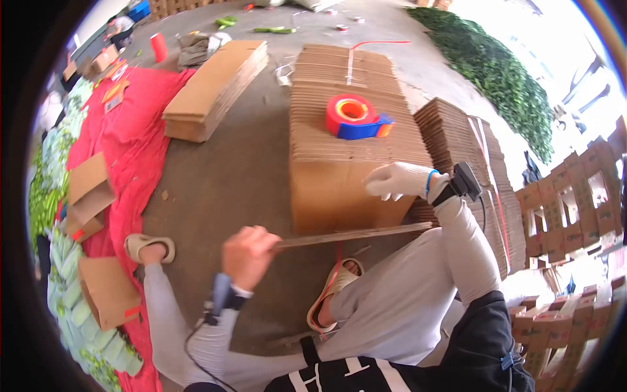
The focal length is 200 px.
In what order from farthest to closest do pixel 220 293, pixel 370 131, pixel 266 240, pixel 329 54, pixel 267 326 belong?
pixel 329 54 → pixel 267 326 → pixel 370 131 → pixel 266 240 → pixel 220 293

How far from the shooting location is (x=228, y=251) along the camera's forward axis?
0.293 meters

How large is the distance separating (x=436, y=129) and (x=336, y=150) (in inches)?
16.27

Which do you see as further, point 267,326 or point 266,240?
point 267,326

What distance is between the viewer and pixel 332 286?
0.587 metres

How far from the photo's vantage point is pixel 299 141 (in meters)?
0.480

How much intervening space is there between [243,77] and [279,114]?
27.9 centimetres

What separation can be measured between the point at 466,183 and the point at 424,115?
48.8cm

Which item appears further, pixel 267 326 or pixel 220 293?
pixel 267 326

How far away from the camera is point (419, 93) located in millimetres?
1110

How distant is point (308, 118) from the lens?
0.507 metres

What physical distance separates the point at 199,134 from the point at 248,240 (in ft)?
2.110

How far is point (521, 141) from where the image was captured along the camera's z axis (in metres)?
1.210

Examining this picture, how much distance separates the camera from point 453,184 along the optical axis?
295 millimetres

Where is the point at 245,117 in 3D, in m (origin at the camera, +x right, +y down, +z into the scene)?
(-0.399, -0.387, 0.820)

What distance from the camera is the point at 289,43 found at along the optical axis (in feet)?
3.688

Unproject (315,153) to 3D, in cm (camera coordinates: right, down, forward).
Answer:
(-3.7, -11.2, 47.5)

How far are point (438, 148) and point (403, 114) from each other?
0.576ft

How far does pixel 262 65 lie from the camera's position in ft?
2.952

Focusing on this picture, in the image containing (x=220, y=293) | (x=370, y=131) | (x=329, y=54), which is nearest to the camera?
(x=220, y=293)

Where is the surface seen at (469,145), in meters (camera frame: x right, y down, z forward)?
(0.499, -0.195, 0.579)

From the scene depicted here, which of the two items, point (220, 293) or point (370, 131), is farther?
point (370, 131)

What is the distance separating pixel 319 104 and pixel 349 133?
0.137m
